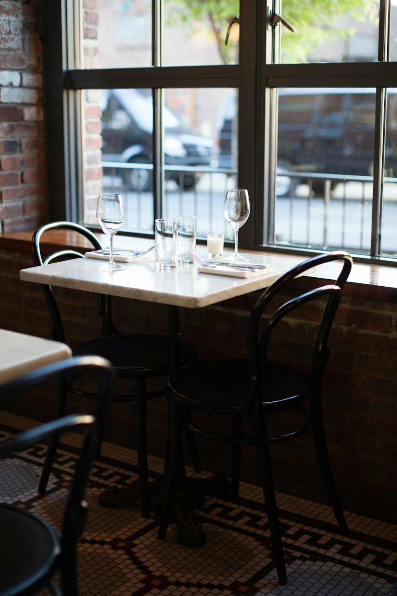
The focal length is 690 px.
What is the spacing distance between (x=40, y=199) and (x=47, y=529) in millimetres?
2201

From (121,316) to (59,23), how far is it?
4.43 ft

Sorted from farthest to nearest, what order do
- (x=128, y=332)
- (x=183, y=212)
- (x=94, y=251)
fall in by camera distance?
(x=183, y=212)
(x=128, y=332)
(x=94, y=251)

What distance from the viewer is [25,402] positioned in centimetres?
314

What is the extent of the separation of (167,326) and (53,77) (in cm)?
133

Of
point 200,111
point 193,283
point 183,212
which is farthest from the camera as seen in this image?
point 200,111

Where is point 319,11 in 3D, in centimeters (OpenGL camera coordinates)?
(48, 113, -271)

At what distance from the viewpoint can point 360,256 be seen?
2486 millimetres

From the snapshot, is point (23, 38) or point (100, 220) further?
point (23, 38)

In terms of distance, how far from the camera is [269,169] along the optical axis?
2.68 meters

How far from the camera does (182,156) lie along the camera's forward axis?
29.4 ft

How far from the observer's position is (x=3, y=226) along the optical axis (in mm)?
3100

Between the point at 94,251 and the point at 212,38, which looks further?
the point at 212,38

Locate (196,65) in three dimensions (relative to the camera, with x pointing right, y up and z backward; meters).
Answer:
(-0.01, 0.92, -2.71)

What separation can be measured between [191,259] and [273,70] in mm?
876

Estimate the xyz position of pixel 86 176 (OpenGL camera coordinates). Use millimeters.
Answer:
(-532, 573, -3244)

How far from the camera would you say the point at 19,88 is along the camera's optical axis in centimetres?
304

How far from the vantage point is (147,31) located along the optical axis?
2.92 m

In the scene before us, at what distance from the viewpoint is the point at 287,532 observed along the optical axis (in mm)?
2154

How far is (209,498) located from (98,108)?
1887mm

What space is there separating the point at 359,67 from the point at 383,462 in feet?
4.37

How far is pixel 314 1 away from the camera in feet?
8.55

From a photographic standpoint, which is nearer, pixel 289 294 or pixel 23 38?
pixel 289 294
